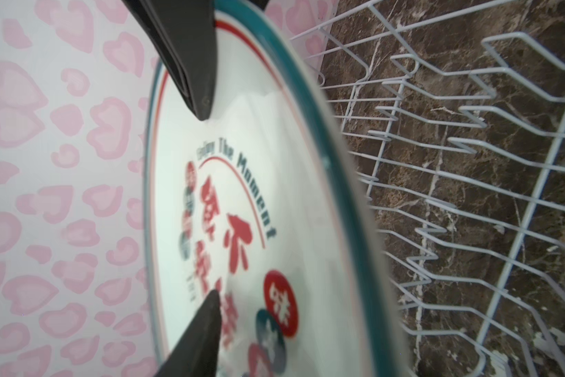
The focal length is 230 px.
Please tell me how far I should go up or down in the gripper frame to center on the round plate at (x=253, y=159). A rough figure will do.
Up by 56 millimetres
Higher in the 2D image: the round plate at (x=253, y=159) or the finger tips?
The round plate at (x=253, y=159)
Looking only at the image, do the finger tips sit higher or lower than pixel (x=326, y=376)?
Higher
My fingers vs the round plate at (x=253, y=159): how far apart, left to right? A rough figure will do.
Left by 3 millimetres
